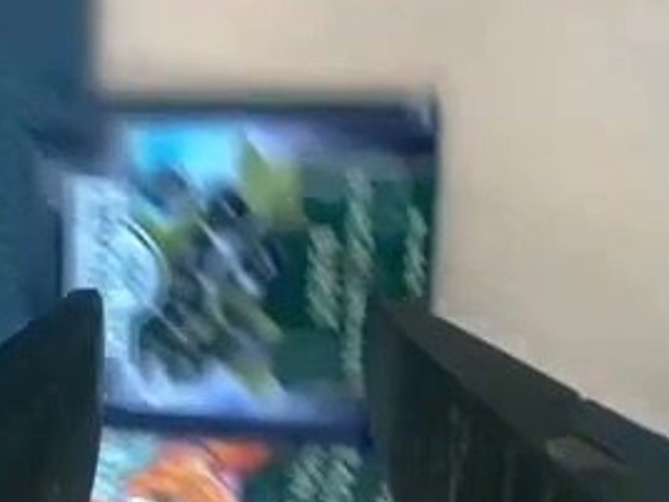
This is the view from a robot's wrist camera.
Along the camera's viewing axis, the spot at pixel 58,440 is 3 in out.
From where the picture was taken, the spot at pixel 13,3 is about 6 in away.
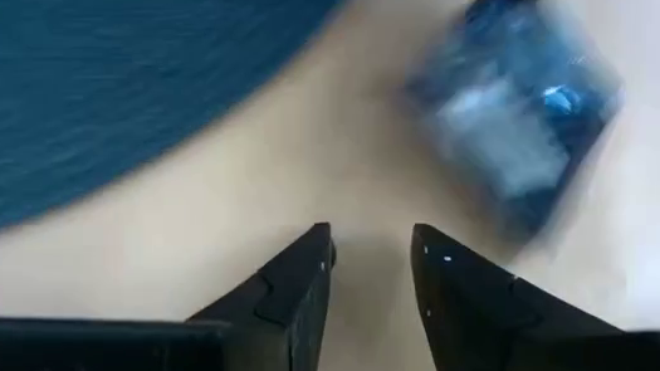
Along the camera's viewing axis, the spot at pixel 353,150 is 5 in out.
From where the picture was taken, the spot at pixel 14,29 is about 4 in away.
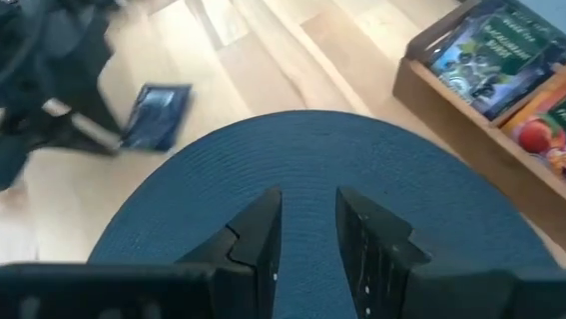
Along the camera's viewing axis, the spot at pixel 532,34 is 9 in out.
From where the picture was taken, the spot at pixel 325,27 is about 13 in away.
